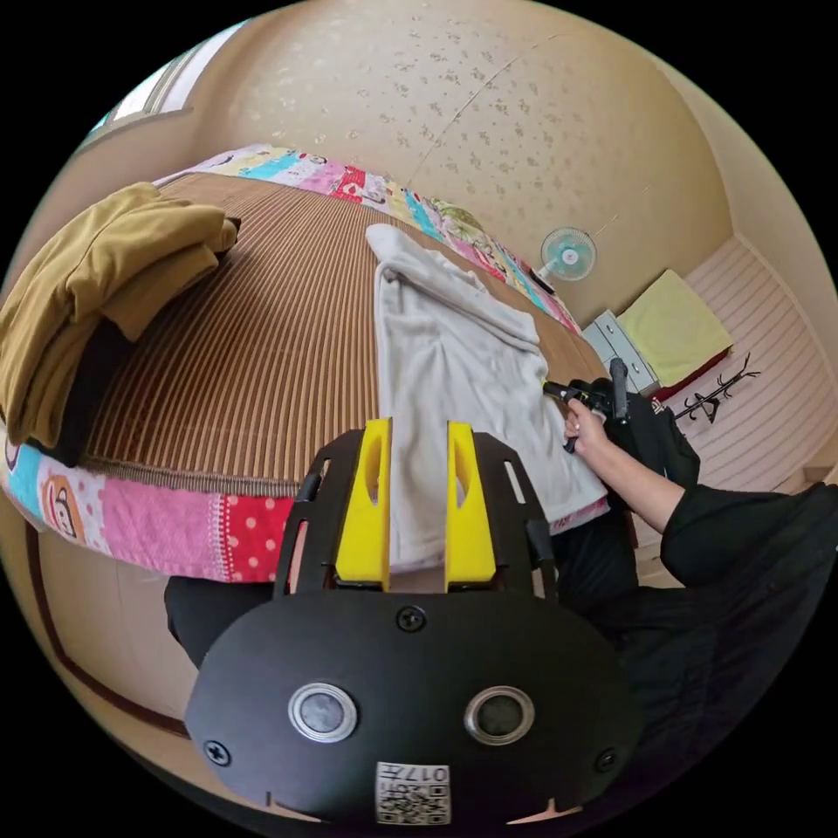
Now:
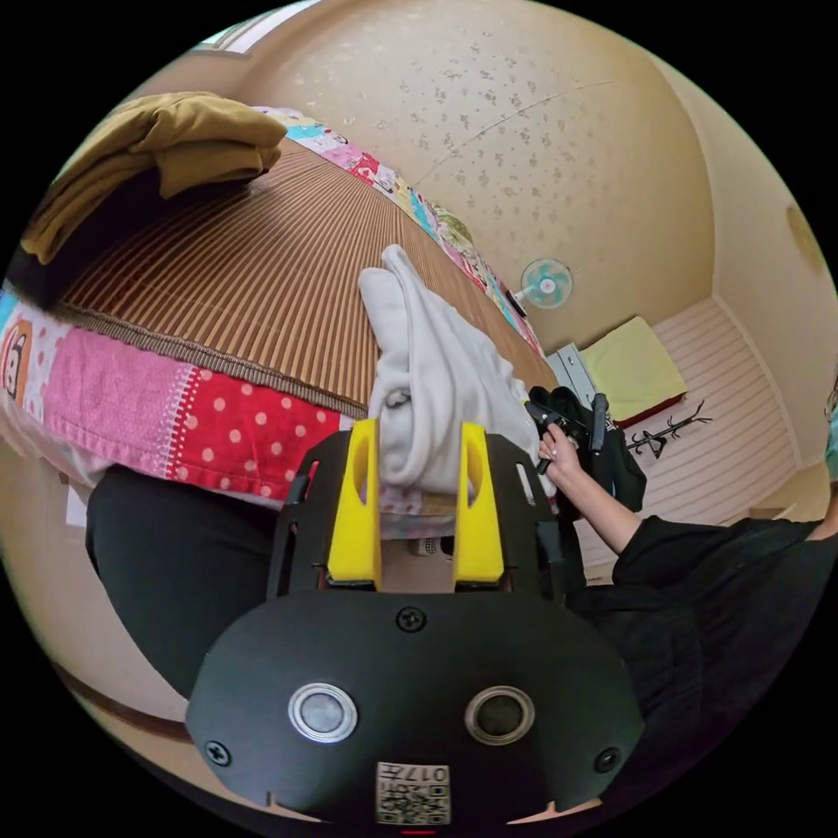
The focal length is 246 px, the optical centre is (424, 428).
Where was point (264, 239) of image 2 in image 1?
[250, 320]
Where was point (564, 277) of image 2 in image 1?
[584, 244]
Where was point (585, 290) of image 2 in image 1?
[609, 252]
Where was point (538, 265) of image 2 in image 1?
[555, 237]
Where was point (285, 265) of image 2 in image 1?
[277, 345]
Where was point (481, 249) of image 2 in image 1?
[493, 232]
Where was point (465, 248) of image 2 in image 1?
[476, 237]
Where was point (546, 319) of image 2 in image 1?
[576, 291]
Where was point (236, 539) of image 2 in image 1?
hidden
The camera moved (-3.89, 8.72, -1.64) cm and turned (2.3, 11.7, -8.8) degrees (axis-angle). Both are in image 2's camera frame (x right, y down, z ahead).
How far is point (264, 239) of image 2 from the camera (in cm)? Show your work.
Same point in image 1: (250, 320)
Lens distortion: too large to triangulate
Depth ~ 23.8 cm
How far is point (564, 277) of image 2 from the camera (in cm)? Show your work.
Same point in image 1: (584, 244)
Lens distortion: too large to triangulate
Depth ~ 145.0 cm
